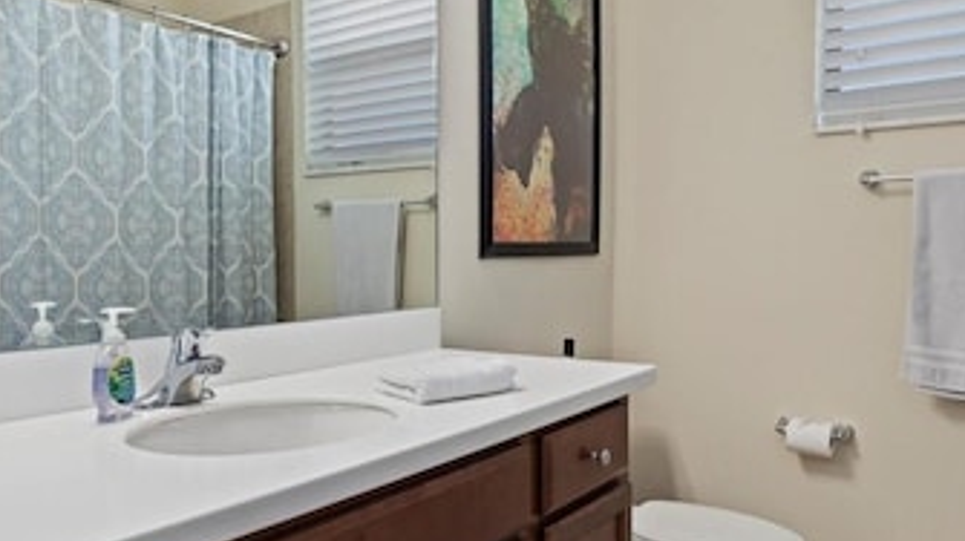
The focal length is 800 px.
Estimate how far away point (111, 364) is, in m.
1.170
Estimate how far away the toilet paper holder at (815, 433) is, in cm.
214.8
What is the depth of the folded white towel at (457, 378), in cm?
131.6
